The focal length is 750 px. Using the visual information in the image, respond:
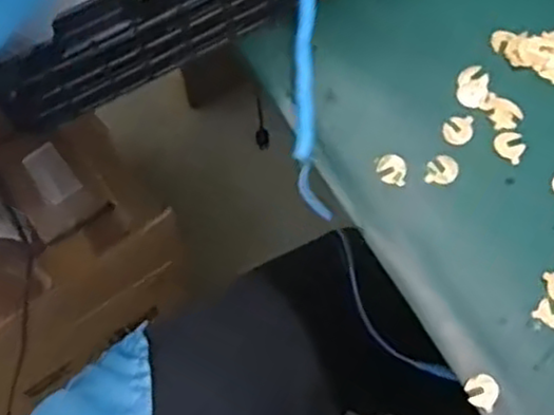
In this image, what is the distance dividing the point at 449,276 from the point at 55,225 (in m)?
0.786

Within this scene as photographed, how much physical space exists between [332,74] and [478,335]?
0.612 feet

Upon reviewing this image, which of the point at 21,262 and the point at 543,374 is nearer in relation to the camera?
the point at 543,374

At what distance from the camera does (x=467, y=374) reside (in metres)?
0.422

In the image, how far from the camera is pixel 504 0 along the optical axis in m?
0.499

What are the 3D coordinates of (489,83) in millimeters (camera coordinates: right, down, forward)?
(133, -77, 482)

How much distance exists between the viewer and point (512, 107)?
475mm

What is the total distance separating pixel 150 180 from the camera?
1309mm

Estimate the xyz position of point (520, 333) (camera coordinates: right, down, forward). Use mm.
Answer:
(139, 72, 432)

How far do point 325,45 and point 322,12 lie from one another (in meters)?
0.025

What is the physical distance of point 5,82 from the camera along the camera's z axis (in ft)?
1.390

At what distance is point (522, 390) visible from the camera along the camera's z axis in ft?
1.389

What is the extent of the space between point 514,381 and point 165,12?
292mm

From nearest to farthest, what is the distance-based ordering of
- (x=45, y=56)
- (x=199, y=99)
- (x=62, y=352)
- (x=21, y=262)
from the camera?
(x=45, y=56) → (x=62, y=352) → (x=21, y=262) → (x=199, y=99)

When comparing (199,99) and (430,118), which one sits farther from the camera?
(199,99)

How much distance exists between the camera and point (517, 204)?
0.456 m

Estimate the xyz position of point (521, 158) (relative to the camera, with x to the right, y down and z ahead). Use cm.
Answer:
(14.9, -2.9, 46.5)

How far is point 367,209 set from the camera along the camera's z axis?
1.507 ft

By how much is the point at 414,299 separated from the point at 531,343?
70 millimetres

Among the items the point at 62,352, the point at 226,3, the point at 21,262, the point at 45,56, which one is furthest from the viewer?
the point at 21,262

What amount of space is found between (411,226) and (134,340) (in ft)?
0.872

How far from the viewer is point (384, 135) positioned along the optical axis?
47.4cm

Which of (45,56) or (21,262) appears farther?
(21,262)
